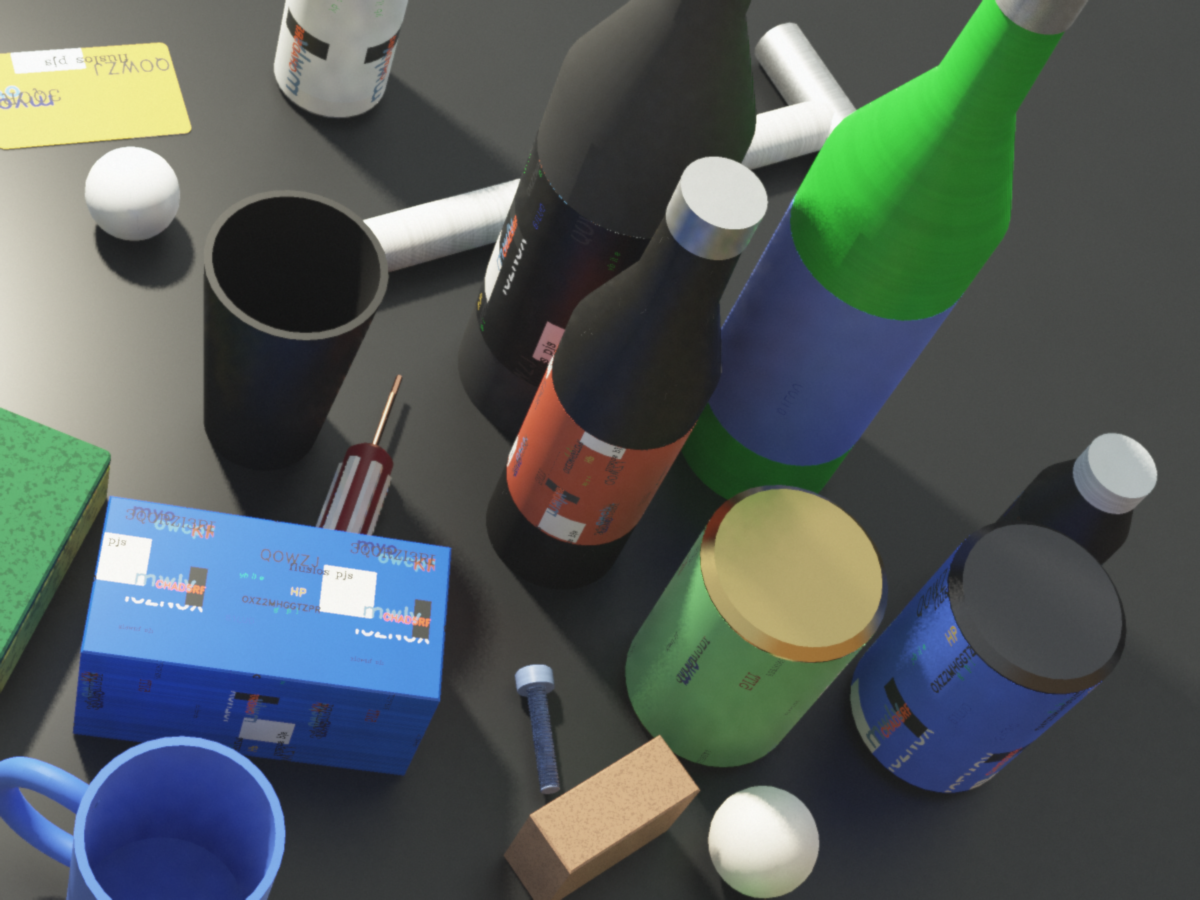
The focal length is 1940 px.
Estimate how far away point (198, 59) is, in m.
0.909
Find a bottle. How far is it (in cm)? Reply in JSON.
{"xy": [624, 388], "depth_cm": 69.3}
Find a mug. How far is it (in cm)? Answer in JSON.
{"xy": [156, 823], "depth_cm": 69.7}
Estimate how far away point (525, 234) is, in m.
0.758
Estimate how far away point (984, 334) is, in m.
0.951
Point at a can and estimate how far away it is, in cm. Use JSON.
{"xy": [755, 625], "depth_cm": 69.9}
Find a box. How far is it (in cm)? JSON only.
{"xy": [262, 637], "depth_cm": 68.6}
